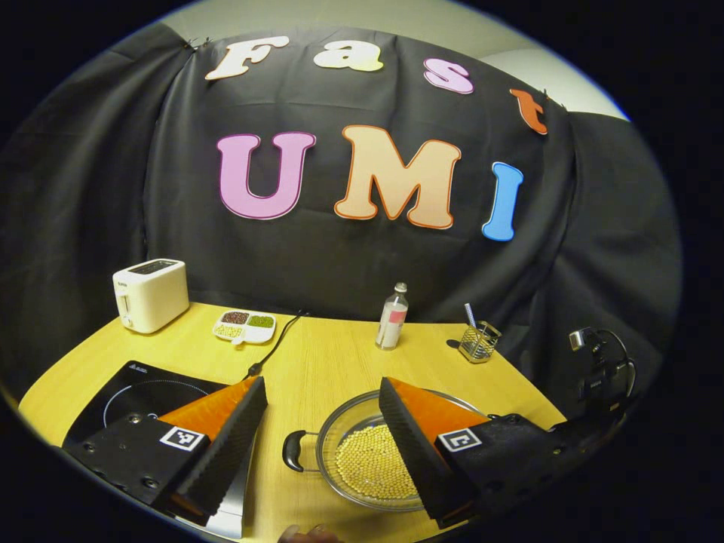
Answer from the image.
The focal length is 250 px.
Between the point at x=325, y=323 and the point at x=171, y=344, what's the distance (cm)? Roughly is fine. 42 cm
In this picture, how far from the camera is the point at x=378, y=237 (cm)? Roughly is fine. 67 cm
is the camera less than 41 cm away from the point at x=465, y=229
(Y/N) N
